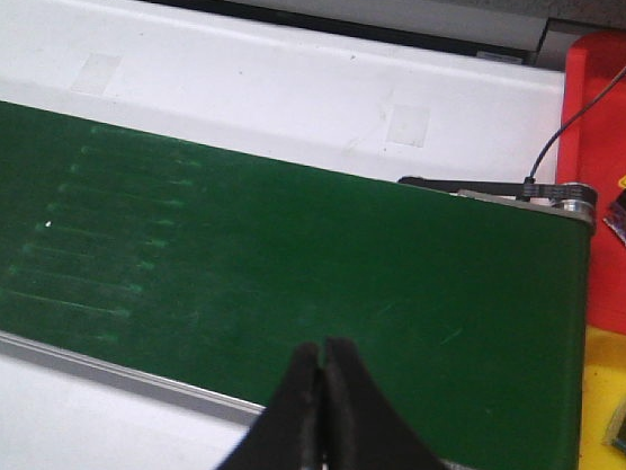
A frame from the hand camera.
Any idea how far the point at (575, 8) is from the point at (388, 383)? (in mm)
318mm
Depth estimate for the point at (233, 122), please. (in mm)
458mm
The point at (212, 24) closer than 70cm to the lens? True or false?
True
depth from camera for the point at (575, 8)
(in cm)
41.2cm
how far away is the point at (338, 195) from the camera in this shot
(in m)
0.333m
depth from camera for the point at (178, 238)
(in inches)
12.8in
